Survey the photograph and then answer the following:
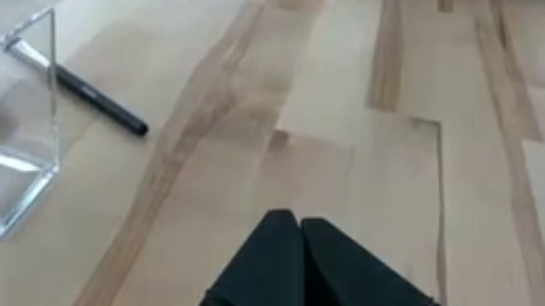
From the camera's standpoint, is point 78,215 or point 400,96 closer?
point 78,215

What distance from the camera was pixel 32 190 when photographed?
0.937 ft

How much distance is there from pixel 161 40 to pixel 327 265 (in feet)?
1.181

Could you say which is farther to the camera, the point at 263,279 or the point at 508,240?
the point at 508,240

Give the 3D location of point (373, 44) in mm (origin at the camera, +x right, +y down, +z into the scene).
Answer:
(68, -74, 458)

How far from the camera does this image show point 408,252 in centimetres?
28.3

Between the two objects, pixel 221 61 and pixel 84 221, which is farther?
pixel 221 61

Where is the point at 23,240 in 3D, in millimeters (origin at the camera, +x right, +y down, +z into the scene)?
(-98, 34, 261)

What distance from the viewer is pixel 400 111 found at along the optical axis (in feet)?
1.264

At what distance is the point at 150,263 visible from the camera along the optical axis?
25.9 centimetres

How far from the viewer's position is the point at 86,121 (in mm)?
338

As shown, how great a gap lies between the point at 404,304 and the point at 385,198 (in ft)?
0.792

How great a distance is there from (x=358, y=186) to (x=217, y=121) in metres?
0.083

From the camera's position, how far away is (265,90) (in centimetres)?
38.8

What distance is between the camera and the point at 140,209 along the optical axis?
28.6 centimetres

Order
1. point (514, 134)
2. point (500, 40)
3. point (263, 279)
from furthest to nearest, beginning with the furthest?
point (500, 40) > point (514, 134) > point (263, 279)

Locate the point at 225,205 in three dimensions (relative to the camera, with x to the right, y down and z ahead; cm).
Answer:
(-2.1, 2.2, 29.5)

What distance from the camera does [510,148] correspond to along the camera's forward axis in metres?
0.366

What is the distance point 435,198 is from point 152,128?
0.466 feet

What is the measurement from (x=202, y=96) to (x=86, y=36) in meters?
0.101

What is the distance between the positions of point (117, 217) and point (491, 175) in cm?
18.4

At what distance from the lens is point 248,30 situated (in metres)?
0.455

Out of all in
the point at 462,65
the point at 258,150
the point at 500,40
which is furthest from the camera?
the point at 500,40
